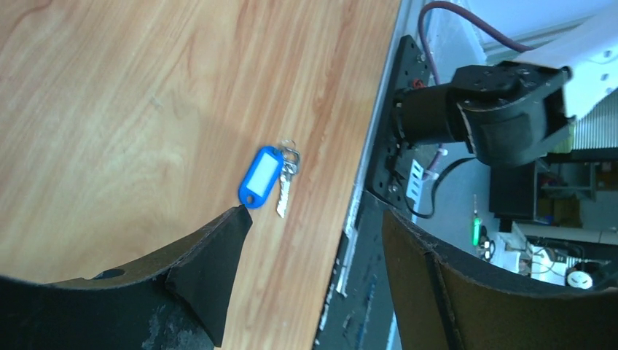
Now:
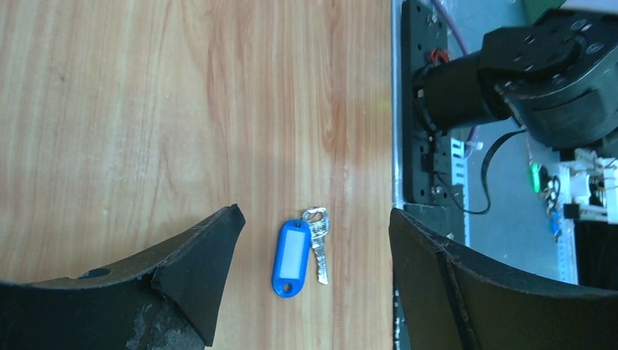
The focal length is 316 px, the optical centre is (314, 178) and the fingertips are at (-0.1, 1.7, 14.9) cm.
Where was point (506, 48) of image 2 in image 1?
[470, 76]
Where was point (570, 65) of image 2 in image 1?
[511, 94]
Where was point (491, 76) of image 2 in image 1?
[455, 96]
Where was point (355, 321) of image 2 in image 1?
[296, 264]
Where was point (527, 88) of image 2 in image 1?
[479, 105]
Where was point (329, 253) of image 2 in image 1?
[292, 193]
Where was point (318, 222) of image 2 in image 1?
[291, 162]
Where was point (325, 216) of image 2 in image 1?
[297, 160]
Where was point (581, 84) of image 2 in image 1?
[518, 107]
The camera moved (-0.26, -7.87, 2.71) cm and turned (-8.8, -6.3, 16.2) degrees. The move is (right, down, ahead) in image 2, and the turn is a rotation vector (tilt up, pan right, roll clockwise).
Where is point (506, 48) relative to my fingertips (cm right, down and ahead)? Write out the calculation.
In image 1: (470, 76)
Lens distortion: small
Without the rotation = (470, 76) rotated by (8.8, 6.3, -16.2) degrees = (482, -41)
Disparity in y = -41 - 48 = -89 px
Pixels from centre = -41 - 178 = -219 px
Depth = (focal length × move down - pixels from centre × move ahead) / disparity = (316 × (-7.87) - (-219) × 2.71) / (-89) = (-2486.92 - (-593.49)) / (-89) = -1893.43 / (-89) = 21.3 cm
Right of the camera ≈ 13.1 cm
Down from the camera ≈ -8.9 cm
Offset = (right, down, depth) - fingertips = (13.1, -8.9, 21.3) - (-0.1, 1.7, 14.9) = (13.2, -10.6, 6.4) cm
If I closed now, would that point be between the fingertips? no
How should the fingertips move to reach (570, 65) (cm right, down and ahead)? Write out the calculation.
In image 1: (511, 94)
Lens distortion: small
Without the rotation = (511, 94) rotated by (8.8, 6.3, -16.2) degrees = (535, -36)
Disparity in y = -36 - 65 = -101 px
Pixels from centre = -36 - 178 = -214 px
Depth = (focal length × move down - pixels from centre × move ahead) / disparity = (316 × (-7.87) - (-214) × 2.71) / (-101) = (-2486.92 - (-579.94)) / (-101) = -1906.98 / (-101) = 18.9 cm
Right of the camera ≈ 15.6 cm
Down from the camera ≈ -6.8 cm
Offset = (right, down, depth) - fingertips = (15.6, -6.8, 18.9) - (-0.1, 1.7, 14.9) = (15.7, -8.5, 4.0) cm
If I closed now, would that point be between the fingertips? no
